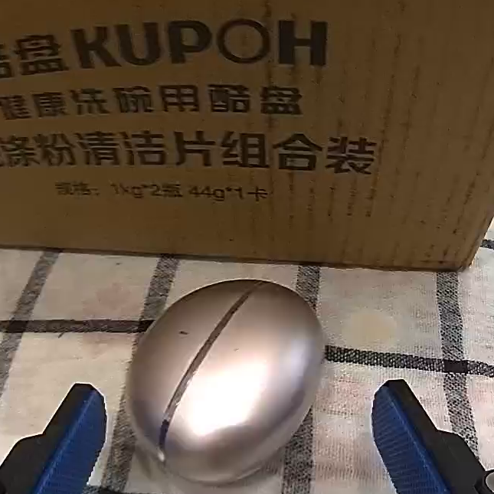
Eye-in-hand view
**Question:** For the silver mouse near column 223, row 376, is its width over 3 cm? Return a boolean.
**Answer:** true

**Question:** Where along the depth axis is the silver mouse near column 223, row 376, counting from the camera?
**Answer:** 11.5 cm

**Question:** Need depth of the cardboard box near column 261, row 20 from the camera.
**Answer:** 9.9 cm

